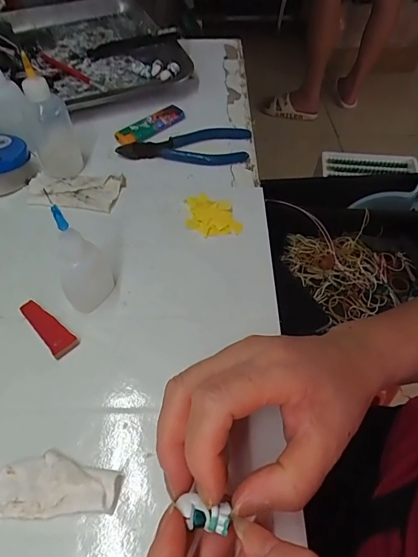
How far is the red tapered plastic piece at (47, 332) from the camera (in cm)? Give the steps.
Edges: (30, 300), (68, 351)
Actual span across the view: about 4.4 cm
Apparent span = sqrt((68 - 30)^2 + (351 - 300)^2) = 64 px
Focal length: about 410 px
Depth = focal length * actual span / apparent span = 410 * 4.4 / 64 = 28.2 cm
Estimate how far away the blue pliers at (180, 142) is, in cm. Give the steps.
Edges: (116, 153), (247, 153)
Actual span across the view: about 13.3 cm
Apparent span = 247 - 116 = 131 px
Depth = focal length * actual span / apparent span = 410 * 13.3 / 131 = 41.6 cm
